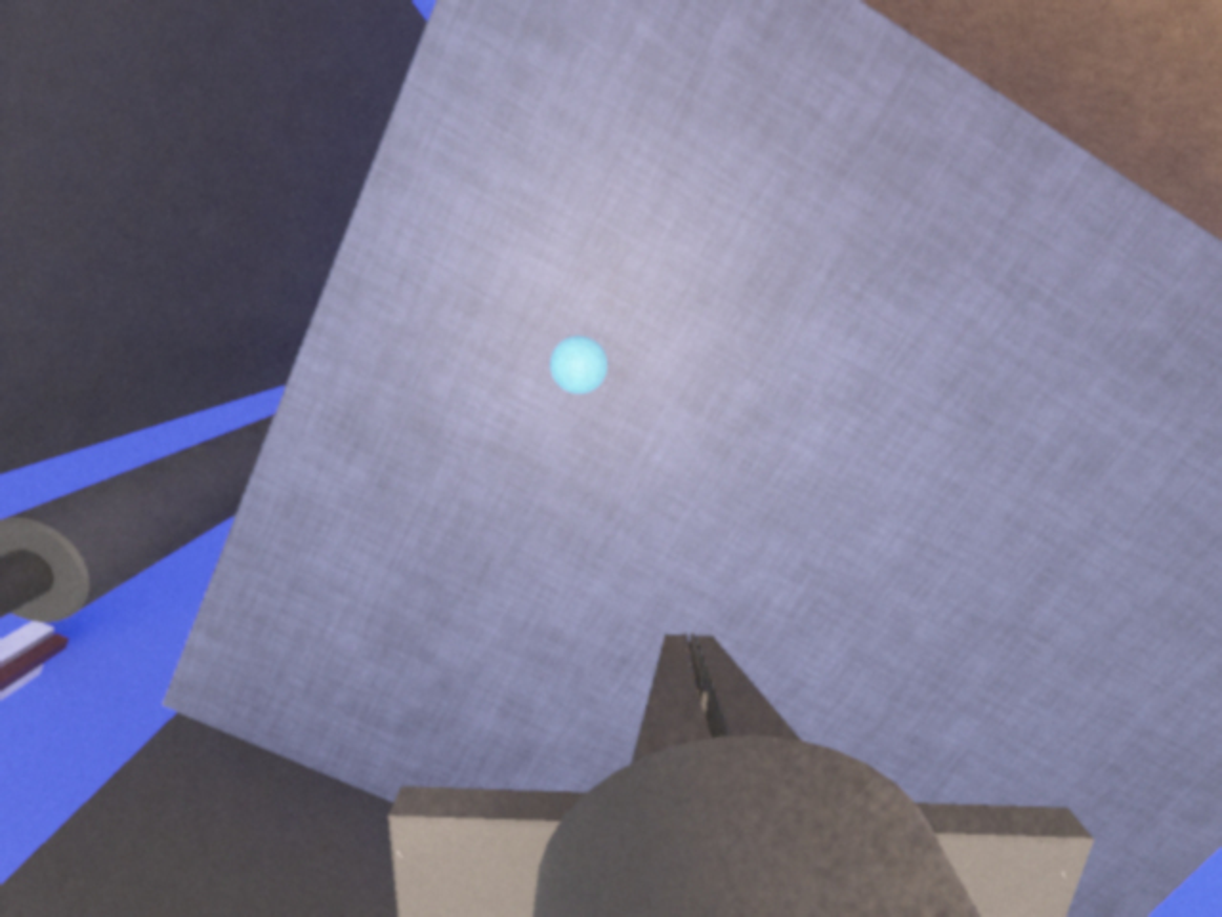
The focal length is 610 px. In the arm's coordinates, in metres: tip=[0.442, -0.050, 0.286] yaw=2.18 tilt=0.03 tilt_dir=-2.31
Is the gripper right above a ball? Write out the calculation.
Ball: at (579, 363)
Spot straight below the gripper: (639, 396)
Offset right in the image ≈ -0.042 m
Offset up in the image ≈ 0.028 m
Image right, in the arm's axes = (cos(yaw), sin(yaw)) = (cos(2.18), sin(2.18)) = (-0.572, 0.820)
Image up, in the arm's axes = (-sin(yaw), cos(yaw)) = (-0.820, -0.572)
Move = offset right × image right + offset up × image up = -0.042 × (-0.572, 0.820) + 0.028 × (-0.820, -0.572) = (0.001, -0.050) m
Goal = tip + move = (0.442, -0.050) + (0.001, -0.050) = (0.443, -0.100) m
Distance to move = √(0.001² + (-0.050)²) = 0.050 m
Lined up (within 0.02 m)? 0.050 ≥ 0.02, so no
